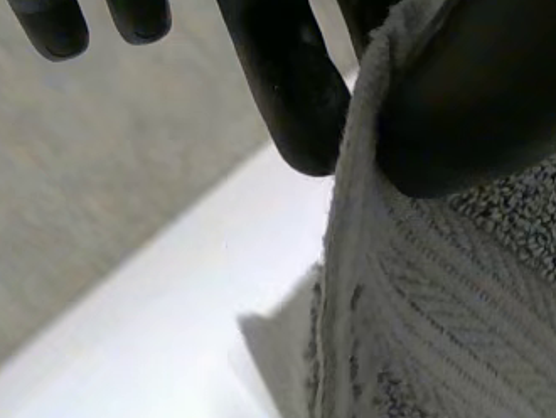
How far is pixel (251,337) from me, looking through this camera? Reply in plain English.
That's 42.1 centimeters.
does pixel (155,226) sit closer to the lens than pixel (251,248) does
no
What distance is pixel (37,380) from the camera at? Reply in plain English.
About 59.4 centimeters from the camera.
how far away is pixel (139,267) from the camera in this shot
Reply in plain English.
It's about 67.2 centimeters away.
